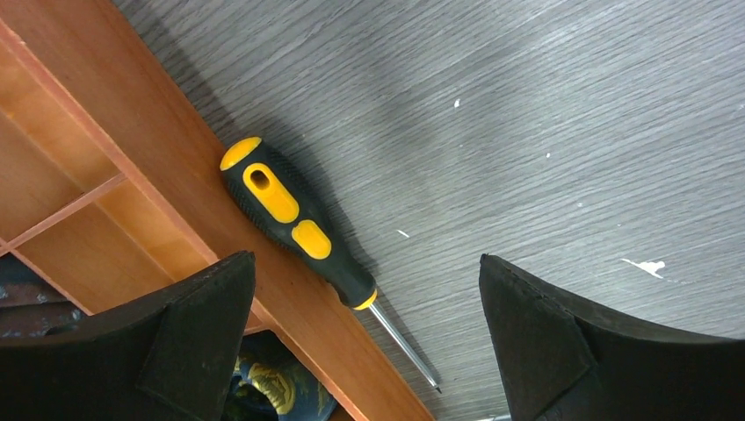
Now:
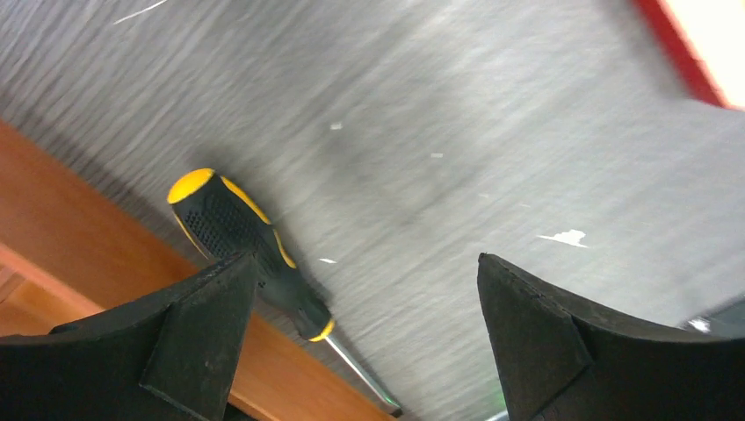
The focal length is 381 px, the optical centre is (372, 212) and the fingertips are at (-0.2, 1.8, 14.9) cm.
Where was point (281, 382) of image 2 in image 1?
[331, 337]
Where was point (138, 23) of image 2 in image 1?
out of view
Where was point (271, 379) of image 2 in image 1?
[323, 332]
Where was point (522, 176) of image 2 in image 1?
[626, 194]
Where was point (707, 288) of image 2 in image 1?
out of view
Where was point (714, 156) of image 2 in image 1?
out of view
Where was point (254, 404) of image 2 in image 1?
[307, 353]
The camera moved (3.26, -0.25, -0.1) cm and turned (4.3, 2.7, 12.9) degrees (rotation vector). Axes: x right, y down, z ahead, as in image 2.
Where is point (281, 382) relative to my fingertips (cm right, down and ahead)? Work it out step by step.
In image 1: (331, 337)
Lens distortion: small
Without the rotation = (331, 337) rotated by (-4.3, -2.7, -12.9) degrees = (345, 378)
Disparity in x = 345 - 281 = 64 px
Pixels from centre = 345 - 372 = -27 px
Depth = (focal length · move right - pixels from centre · move ahead) / disparity = (381 · 3.26 - (-27) · (-0.1)) / 64 = (1242.06 - 2.7) / 64 = 1239.36 / 64 = 19.4 cm
Right of the camera = (x - centre x) · depth / focal length = (281 - 372) · 19.4 / 381 = -4.6 cm
Down from the camera = (y - centre y) · depth / focal length = (382 - 212) · 19.4 / 381 = 8.7 cm
Offset = (right, down, depth) - fingertips = (-4.6, 8.7, 19.4) - (-0.2, 1.8, 14.9) = (-4.4, 6.9, 4.5) cm
Between the fingers? no
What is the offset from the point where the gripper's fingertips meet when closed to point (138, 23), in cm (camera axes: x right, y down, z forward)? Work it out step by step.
In image 1: out of view, so can't triangulate
Depth ≈ 14.0 cm
Right of the camera ≈ -8.7 cm
Down from the camera ≈ -7.1 cm
Offset = (right, down, depth) - fingertips = (-8.7, -7.1, 14.0) - (-0.2, 1.8, 14.9) = (-8.5, -8.9, -0.9) cm
Between the fingers? no
